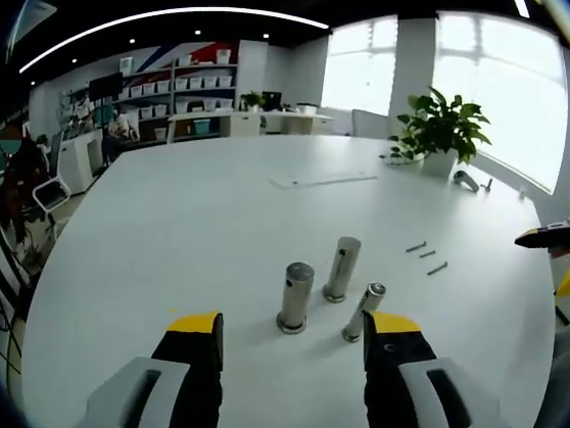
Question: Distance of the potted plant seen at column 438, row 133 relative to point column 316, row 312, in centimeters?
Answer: around 81.8 centimeters

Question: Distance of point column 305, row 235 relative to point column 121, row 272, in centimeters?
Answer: around 24.0 centimeters

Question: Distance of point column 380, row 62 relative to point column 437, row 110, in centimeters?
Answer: around 279.5 centimeters

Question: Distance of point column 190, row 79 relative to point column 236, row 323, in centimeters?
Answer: around 526.9 centimeters

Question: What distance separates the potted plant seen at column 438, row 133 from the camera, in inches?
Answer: around 24.7 inches

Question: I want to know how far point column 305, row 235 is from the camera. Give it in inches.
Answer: around 11.2 inches

